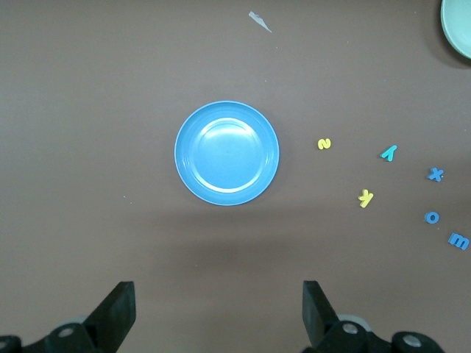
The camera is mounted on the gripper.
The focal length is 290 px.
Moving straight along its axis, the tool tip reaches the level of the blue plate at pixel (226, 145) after 16 in.
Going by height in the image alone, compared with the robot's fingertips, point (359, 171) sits higher.
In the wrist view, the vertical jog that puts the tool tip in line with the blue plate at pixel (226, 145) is 4 in up.
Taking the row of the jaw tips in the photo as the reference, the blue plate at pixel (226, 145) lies above it.
